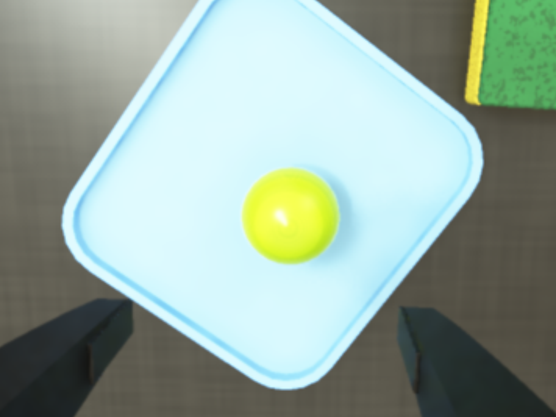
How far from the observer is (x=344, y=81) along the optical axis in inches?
9.86

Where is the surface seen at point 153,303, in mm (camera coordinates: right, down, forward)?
(-58, 45, 271)

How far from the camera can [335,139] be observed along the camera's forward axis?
25.6 cm

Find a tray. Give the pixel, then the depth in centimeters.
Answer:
(247, 121), 25.7 centimeters

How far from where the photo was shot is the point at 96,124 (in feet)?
0.87

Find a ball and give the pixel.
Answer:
[289,216]

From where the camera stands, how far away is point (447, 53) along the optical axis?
248mm

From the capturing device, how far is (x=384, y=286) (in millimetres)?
262

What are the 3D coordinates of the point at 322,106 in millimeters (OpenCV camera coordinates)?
(21, -46, 253)

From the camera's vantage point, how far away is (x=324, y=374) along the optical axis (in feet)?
0.90

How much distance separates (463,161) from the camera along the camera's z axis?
0.25m

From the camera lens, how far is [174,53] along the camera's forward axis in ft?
0.81
